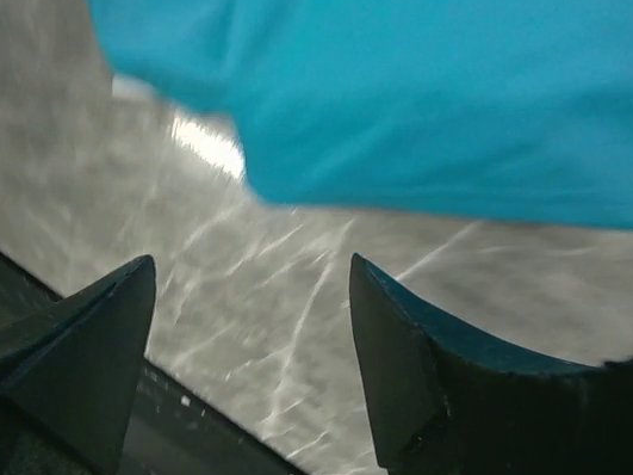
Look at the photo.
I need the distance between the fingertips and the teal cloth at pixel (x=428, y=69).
104 mm
